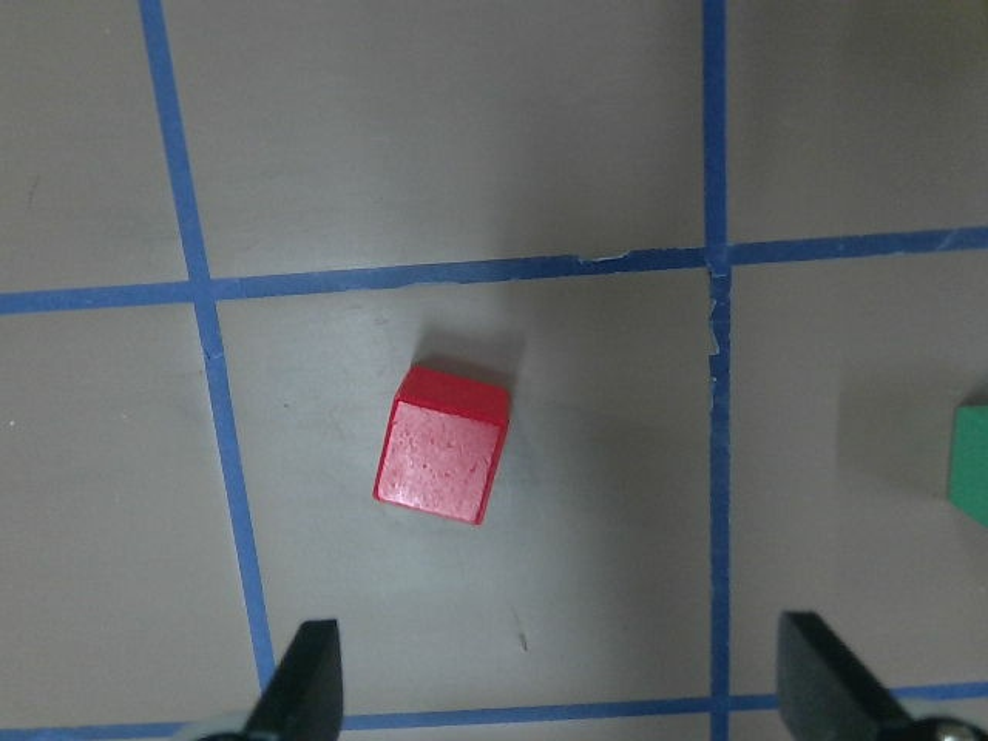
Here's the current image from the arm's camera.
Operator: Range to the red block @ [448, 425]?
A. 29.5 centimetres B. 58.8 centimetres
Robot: A. 29.5 centimetres
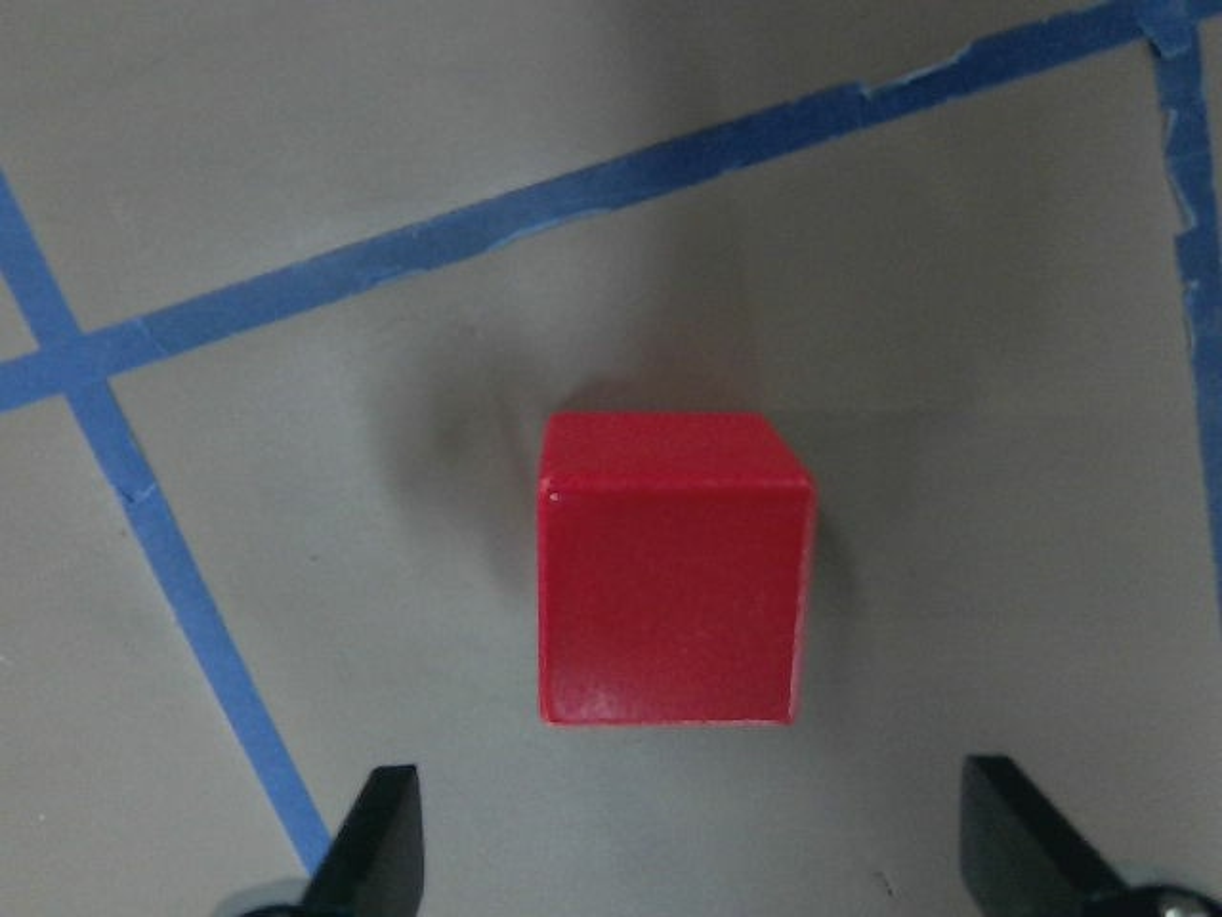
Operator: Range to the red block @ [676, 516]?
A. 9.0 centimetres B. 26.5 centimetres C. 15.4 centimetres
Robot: C. 15.4 centimetres
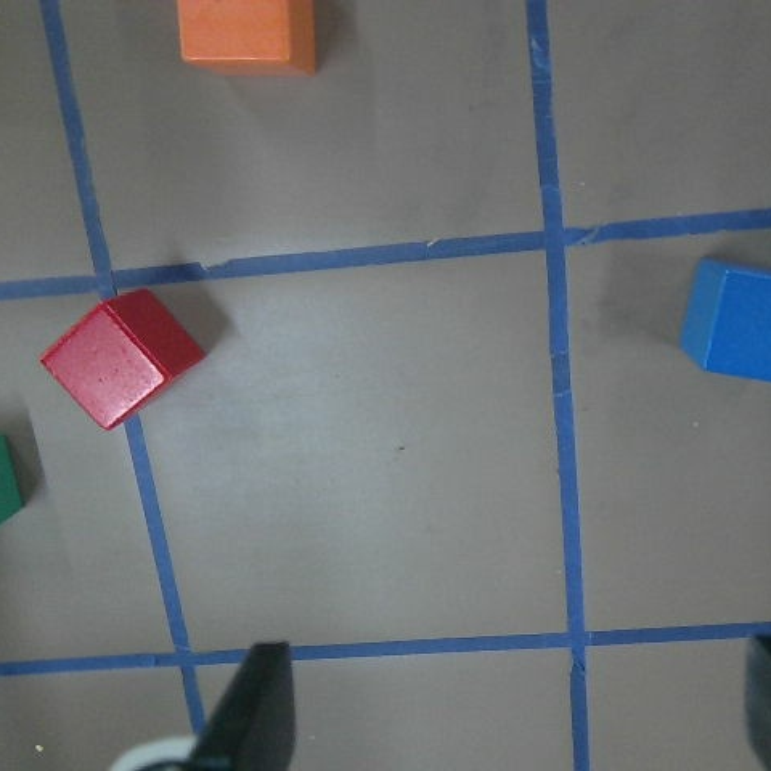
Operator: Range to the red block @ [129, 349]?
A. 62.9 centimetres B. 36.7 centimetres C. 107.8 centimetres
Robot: B. 36.7 centimetres
